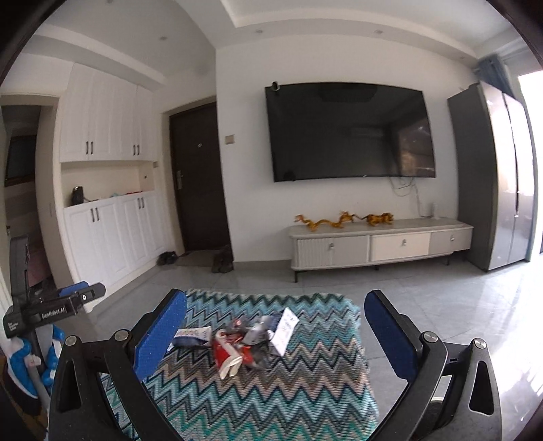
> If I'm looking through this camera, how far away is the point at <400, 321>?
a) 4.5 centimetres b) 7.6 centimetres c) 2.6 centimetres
b
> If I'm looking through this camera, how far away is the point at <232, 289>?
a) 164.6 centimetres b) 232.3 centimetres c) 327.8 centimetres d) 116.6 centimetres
a
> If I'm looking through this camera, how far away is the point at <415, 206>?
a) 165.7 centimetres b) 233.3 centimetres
a
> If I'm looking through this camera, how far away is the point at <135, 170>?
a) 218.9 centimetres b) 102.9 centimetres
a
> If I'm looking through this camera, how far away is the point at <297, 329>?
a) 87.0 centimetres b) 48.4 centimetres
b
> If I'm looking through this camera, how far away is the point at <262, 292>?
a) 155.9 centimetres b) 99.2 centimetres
a
